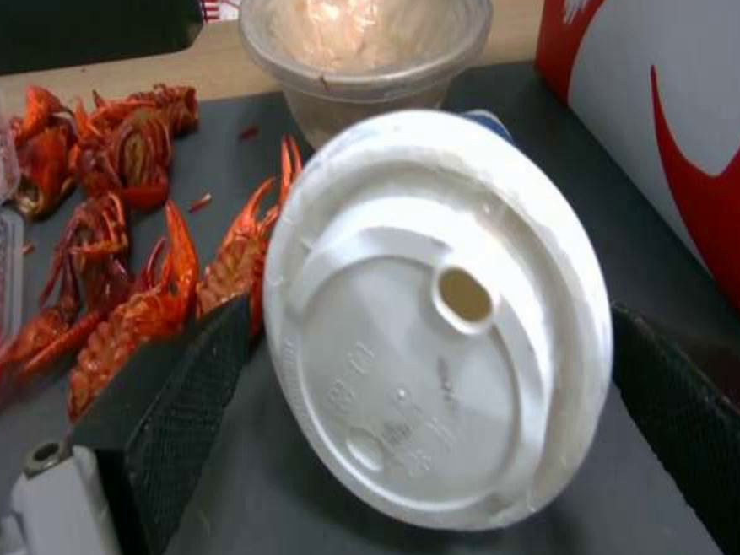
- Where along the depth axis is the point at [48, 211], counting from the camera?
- Around 26.7 centimeters.
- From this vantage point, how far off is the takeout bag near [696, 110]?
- It's 16.8 centimeters away.
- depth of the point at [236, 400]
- About 16.3 centimeters.
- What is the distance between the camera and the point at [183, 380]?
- Around 8.4 centimeters.
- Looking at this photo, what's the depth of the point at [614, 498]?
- Estimated at 12.6 centimeters.
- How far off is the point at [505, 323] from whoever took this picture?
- Roughly 8.3 centimeters.
